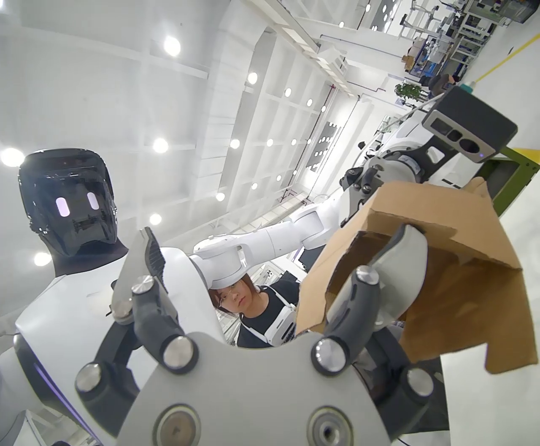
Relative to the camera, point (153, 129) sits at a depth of 3.71 metres.
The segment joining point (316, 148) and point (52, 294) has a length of 7.47 metres.
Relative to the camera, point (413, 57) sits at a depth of 3.66 metres.
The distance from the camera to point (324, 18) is 4.42 metres.
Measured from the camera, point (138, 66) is 3.06 metres away.
